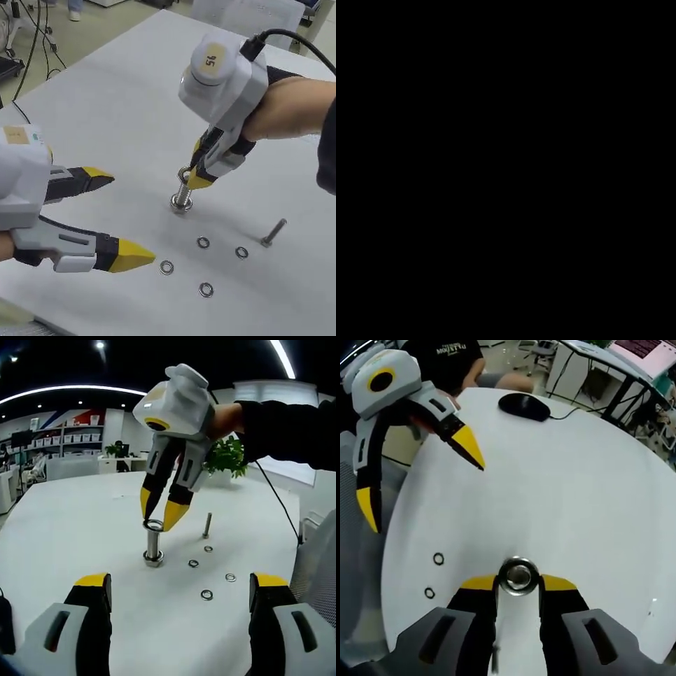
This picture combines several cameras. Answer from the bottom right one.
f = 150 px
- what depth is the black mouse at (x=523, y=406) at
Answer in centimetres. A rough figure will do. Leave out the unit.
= 24
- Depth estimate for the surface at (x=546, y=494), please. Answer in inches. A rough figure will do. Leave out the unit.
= 9
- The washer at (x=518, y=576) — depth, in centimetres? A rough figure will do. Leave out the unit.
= 12
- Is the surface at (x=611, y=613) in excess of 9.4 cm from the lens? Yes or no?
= yes
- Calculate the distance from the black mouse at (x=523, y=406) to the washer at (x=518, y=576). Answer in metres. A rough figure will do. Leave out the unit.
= 0.29
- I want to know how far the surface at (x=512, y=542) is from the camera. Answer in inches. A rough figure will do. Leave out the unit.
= 8
